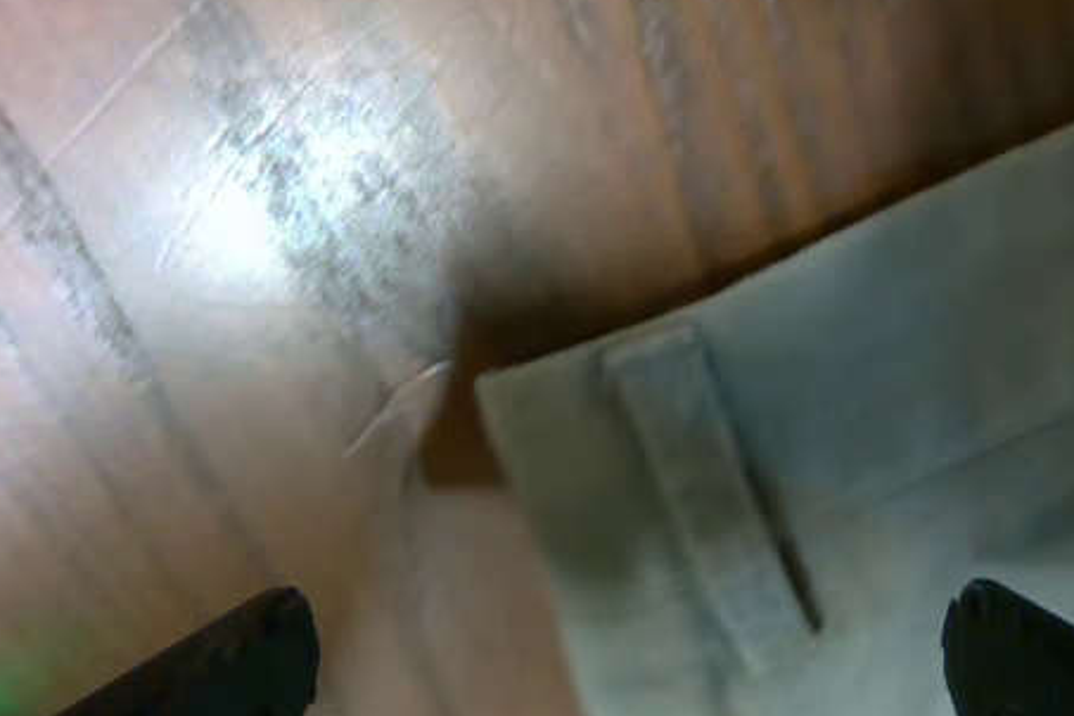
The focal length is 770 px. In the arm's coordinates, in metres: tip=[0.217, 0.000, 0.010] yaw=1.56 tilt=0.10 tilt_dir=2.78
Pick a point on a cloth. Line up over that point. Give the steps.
Cloth: at (1039, 392)
Going straight down, the gripper lands at: (620, 528)
Error right in the picture ≈ 0.061 m
Error up in the picture ≈ 0.022 m
Picture right, in the arm's axes = (cos(yaw), sin(yaw)) = (cos(1.56), sin(1.56)) = (0.011, 1.000)
Picture up, in the arm's axes = (-sin(yaw), cos(yaw)) = (-1.000, 0.011)
Move = error right * picture right + error up * picture up = 0.061 * (0.011, 1.000) + 0.022 * (-1.000, 0.011) = (-0.021, 0.061) m
Target = tip + move = (0.217, 0.000) + (-0.021, 0.061) = (0.196, 0.061) m
Length of the move = sqrt((-0.021)^2 + 0.061^2) = 0.065 m
Already lined up (within 0.02 m)? 0.065 >= 0.02, so no
